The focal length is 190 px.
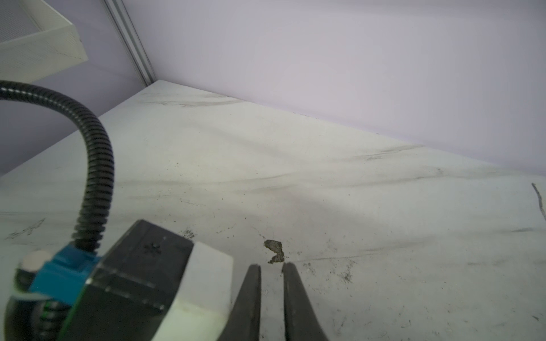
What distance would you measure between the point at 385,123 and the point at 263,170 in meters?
0.24

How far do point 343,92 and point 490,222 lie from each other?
0.27 m

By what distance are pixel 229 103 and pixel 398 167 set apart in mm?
375

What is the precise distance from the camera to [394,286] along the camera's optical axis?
8.38 inches

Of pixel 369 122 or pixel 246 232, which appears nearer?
pixel 246 232

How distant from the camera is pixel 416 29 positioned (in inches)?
10.16

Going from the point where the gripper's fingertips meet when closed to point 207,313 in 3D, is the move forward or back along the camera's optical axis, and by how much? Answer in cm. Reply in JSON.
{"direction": "back", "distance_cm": 3.6}

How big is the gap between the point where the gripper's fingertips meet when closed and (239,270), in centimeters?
16.0

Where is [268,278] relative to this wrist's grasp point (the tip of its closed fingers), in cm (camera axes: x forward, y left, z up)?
(13.1, 0.0, -7.5)

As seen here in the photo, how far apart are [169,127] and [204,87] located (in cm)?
15.9

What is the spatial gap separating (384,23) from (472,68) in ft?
0.43

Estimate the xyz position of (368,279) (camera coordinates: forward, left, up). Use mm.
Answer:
(218, -113, -122)

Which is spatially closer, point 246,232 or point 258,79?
point 246,232

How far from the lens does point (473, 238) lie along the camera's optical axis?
0.24m

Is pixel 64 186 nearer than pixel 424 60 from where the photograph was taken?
No

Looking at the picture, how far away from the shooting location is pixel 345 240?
0.812 feet

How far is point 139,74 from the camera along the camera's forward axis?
0.57 metres

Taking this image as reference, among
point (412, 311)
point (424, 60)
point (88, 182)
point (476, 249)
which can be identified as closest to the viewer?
point (88, 182)

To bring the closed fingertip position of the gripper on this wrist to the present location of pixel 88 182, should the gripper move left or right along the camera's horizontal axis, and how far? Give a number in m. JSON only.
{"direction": "left", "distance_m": 0.077}

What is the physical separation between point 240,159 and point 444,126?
34.4 cm

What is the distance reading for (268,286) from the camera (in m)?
0.22

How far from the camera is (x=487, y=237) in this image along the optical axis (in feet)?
0.78

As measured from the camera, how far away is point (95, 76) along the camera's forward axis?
1.572 feet

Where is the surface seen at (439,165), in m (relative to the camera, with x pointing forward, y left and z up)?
(0.312, -0.277, -0.001)

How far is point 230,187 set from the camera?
0.31 metres

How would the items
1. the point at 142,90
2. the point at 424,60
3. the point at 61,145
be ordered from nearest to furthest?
the point at 424,60
the point at 61,145
the point at 142,90

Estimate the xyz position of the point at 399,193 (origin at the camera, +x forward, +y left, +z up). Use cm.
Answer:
(28.5, -19.3, -4.0)
